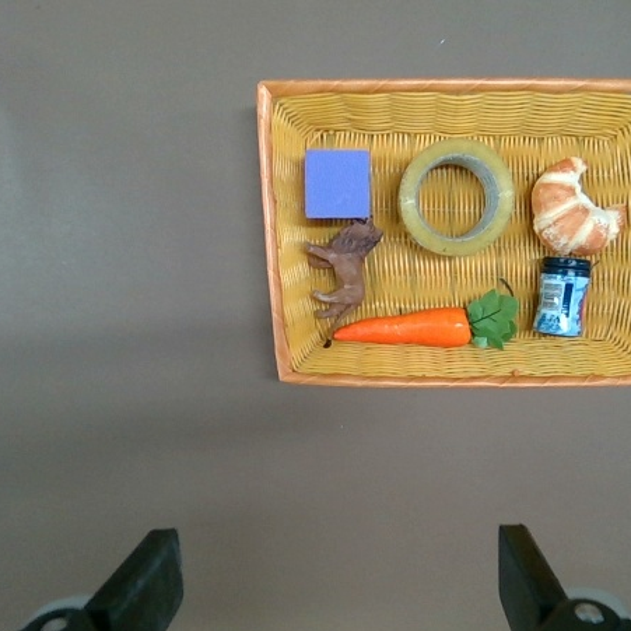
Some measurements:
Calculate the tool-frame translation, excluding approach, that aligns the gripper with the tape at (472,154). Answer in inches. Move the gripper 4.1 inches right and 7.5 inches up.
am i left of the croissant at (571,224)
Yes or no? Yes.
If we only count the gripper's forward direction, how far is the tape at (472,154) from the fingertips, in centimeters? Still 36.8 centimeters.
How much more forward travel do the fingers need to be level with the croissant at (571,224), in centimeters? Still 37.1 centimeters.
